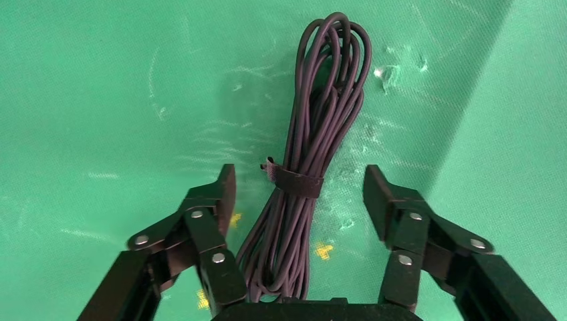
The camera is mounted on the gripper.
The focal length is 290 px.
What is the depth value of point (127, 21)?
Approx. 6.4 in.
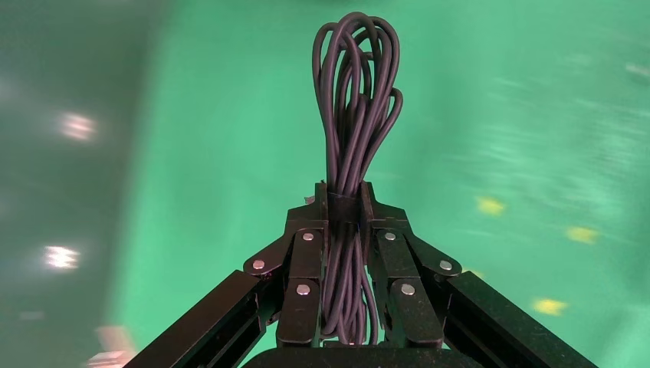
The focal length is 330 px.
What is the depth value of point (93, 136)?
Approx. 13.8 in.
